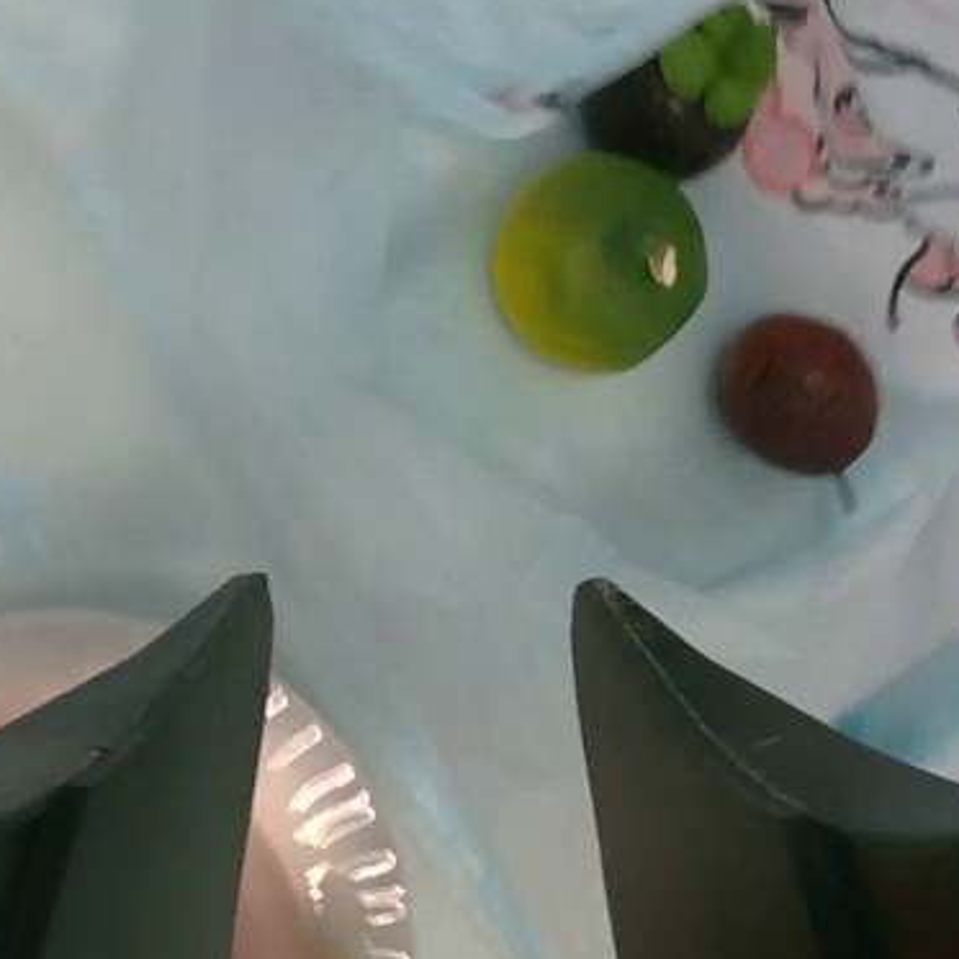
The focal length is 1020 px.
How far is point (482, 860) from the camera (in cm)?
34.8
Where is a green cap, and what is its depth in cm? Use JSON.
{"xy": [723, 60], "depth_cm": 36.1}
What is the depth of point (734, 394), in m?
0.393
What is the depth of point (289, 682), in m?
0.324
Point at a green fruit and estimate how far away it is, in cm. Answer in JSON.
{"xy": [602, 263], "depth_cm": 34.4}
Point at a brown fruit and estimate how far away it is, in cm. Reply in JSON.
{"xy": [798, 389], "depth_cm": 38.3}
